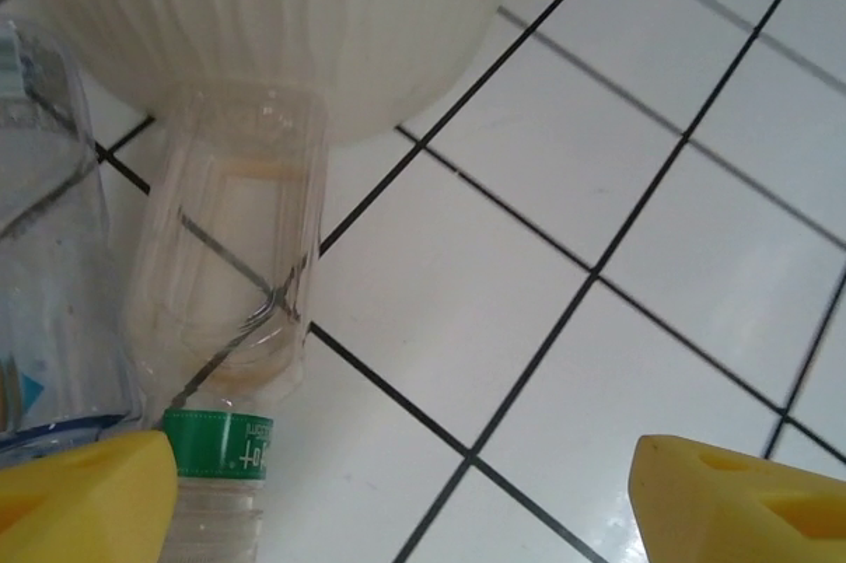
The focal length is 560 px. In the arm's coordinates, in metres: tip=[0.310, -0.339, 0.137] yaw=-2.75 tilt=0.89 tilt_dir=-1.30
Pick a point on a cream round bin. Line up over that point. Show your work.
Cream round bin: at (300, 18)
Spot straight below the gripper: (352, 486)
Offset right in the image: about -0.027 m
Offset up in the image: about 0.131 m
Image right, in the arm's axes = (cos(yaw), sin(yaw)) = (cos(-2.75), sin(-2.75)) = (-0.924, -0.382)
Image up, in the arm's axes = (-sin(yaw), cos(yaw)) = (0.382, -0.924)
Move = offset right * image right + offset up * image up = -0.027 * (-0.924, -0.382) + 0.131 * (0.382, -0.924) = (0.075, -0.111) m
Goal = tip + move = (0.310, -0.339) + (0.075, -0.111) = (0.385, -0.450) m
Length of the move = sqrt(0.075^2 + (-0.111)^2) = 0.134 m
Already lined up (within 0.02 m)? 0.134 >= 0.02, so no
